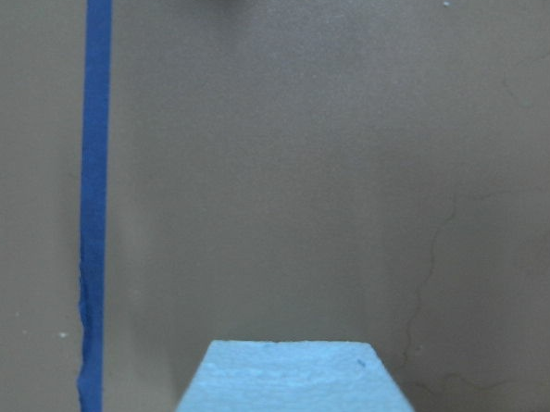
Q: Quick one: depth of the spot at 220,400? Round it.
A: Around 11 cm.
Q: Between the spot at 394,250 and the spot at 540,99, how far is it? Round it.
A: About 8 cm, straight-line.
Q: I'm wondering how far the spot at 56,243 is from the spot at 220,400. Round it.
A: Approximately 9 cm.
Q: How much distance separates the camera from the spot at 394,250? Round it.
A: Depth: 16 cm.
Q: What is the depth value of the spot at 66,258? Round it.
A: About 16 cm from the camera.
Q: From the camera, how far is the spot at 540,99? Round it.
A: Depth: 16 cm.
